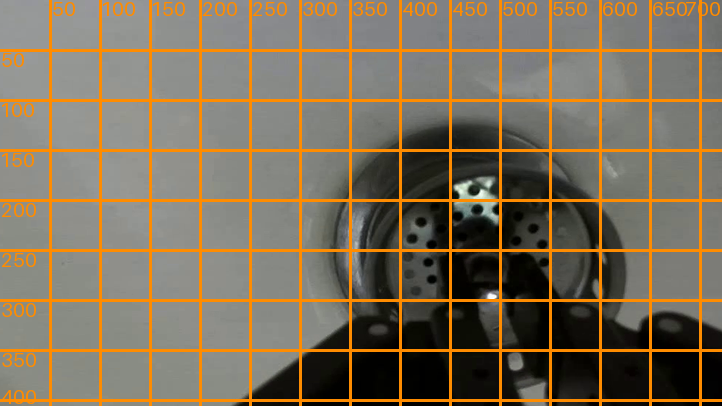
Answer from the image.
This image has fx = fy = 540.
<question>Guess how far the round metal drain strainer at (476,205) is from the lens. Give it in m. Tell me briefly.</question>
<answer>About 0.179 meters.</answer>
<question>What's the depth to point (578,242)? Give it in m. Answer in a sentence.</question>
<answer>The depth is 0.180 meters.</answer>
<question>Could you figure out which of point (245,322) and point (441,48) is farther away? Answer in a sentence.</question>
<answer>Point (245,322) is the farther one.</answer>
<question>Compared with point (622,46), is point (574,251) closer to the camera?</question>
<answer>yes</answer>
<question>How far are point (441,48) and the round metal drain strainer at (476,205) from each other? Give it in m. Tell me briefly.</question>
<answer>About 0.072 meters, straight-line.</answer>
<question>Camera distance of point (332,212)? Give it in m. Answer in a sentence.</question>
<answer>Point (332,212) sits about 0.235 meters away.</answer>
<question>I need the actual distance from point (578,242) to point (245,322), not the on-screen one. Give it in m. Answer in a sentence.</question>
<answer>My estimate is 0.152 meters.</answer>
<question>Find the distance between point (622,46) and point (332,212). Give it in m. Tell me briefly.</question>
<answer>approx 0.135 meters</answer>
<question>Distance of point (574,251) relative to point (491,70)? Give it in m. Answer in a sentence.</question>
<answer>It comes to 0.080 meters.</answer>
